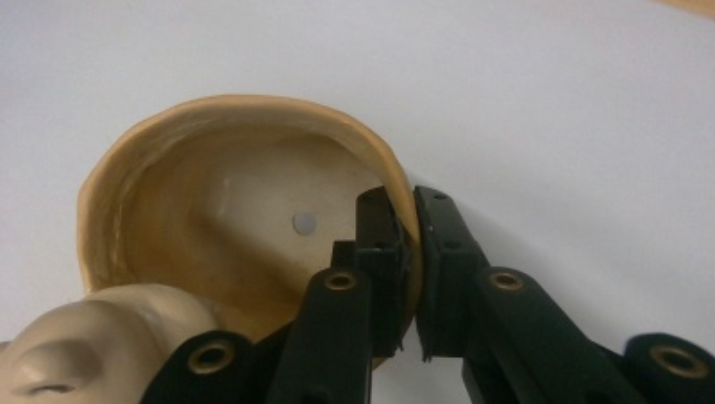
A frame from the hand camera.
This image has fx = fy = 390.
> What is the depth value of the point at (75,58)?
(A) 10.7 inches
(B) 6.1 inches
(A)
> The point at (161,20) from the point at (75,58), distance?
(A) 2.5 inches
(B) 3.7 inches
(A)
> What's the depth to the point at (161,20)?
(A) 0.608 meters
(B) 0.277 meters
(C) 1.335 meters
(B)
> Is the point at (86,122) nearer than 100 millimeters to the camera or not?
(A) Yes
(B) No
(B)
